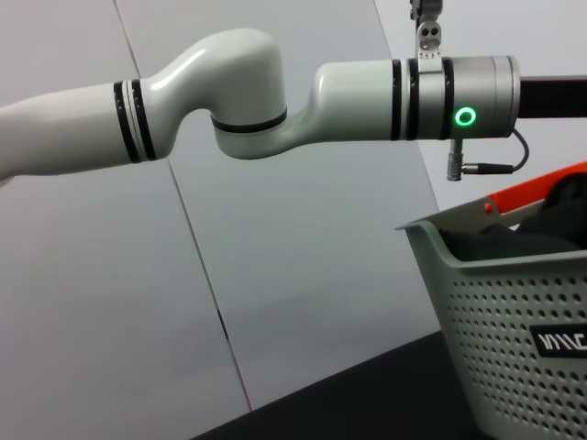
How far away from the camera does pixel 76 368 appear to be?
66.2 centimetres

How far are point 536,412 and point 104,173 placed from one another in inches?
21.56

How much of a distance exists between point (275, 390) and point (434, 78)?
1.687 ft

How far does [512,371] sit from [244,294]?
0.42 metres

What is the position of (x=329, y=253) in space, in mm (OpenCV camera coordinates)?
(44, 47, 808)

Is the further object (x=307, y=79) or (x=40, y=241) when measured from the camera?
(x=307, y=79)

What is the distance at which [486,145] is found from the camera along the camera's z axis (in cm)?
76.1

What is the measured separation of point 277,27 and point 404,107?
50.1 cm

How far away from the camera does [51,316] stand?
65.8 centimetres

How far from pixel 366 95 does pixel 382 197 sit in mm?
486

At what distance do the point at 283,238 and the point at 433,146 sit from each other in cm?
28.5

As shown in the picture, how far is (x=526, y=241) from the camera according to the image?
0.37 metres

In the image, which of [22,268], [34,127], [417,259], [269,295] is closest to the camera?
[34,127]

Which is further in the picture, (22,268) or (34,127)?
(22,268)

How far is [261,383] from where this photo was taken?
74.6 cm

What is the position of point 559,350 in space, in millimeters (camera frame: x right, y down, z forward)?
(159, 79, 344)

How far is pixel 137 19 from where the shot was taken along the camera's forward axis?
0.74 metres

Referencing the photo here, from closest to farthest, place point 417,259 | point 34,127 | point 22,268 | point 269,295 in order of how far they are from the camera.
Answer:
1. point 34,127
2. point 417,259
3. point 22,268
4. point 269,295

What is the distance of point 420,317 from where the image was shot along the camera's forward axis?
0.86 metres

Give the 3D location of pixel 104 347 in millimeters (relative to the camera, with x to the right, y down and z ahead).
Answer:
(-236, 153, 676)

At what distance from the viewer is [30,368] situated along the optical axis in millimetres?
644

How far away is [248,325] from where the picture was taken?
2.455 feet
